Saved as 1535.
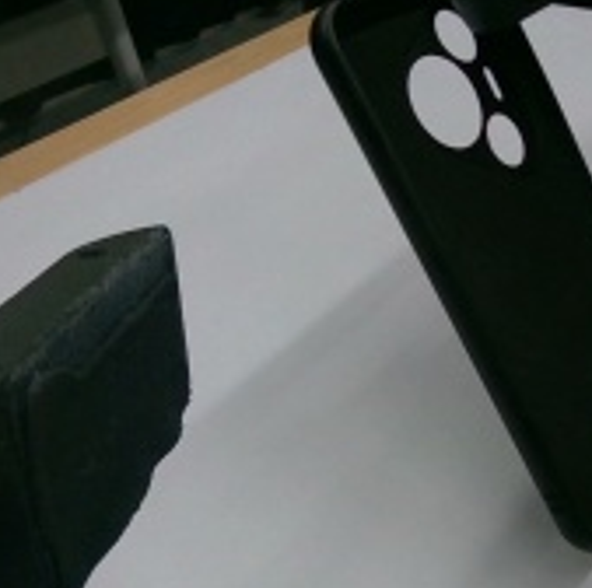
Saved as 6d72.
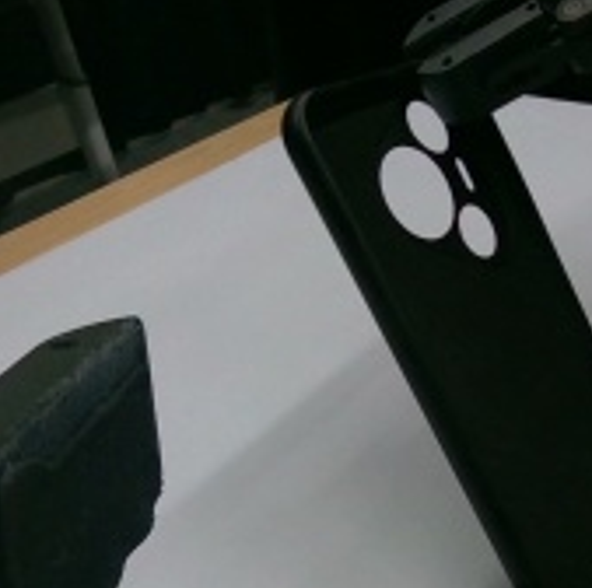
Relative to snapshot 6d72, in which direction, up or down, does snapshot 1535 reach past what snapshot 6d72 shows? Down
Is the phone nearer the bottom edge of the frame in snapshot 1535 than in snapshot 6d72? No
